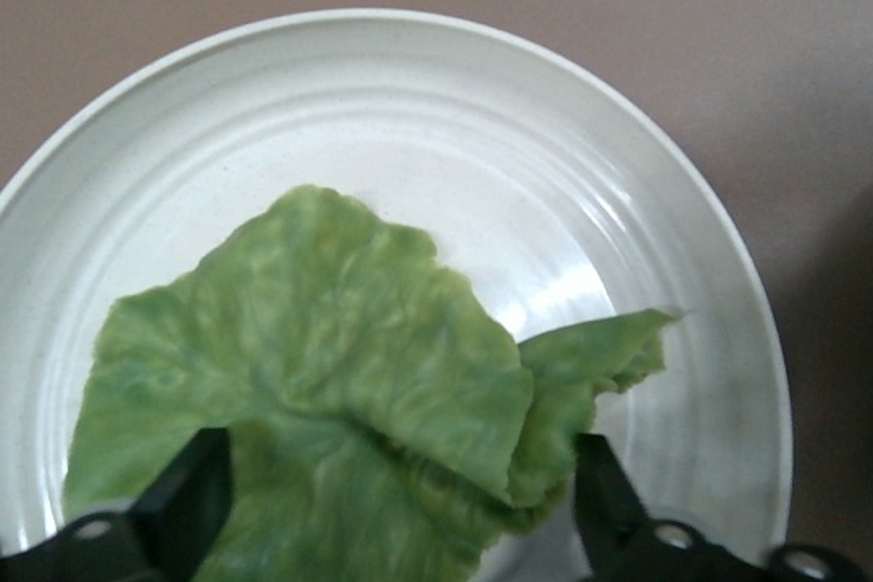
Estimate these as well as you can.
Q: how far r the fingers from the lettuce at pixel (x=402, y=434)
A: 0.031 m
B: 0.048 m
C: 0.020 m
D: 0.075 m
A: C
